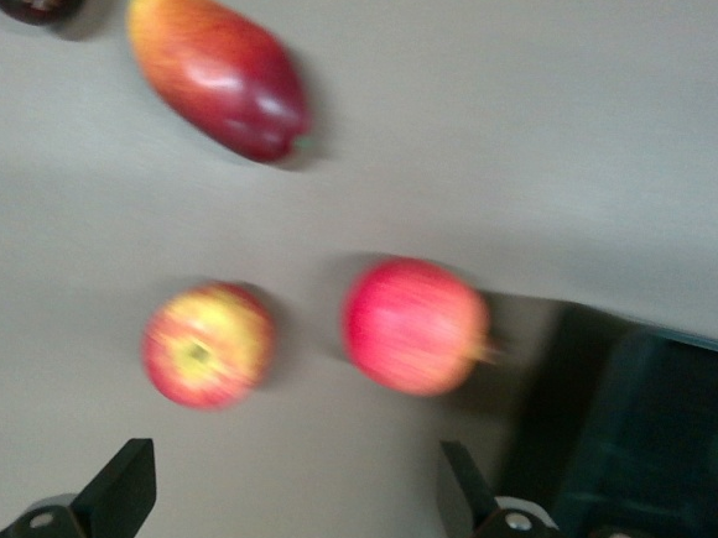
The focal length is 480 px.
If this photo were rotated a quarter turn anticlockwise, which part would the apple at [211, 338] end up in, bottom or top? bottom
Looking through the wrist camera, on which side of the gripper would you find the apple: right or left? left
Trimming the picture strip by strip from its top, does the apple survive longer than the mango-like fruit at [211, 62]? yes
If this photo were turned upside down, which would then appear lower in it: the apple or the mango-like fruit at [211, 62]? the mango-like fruit
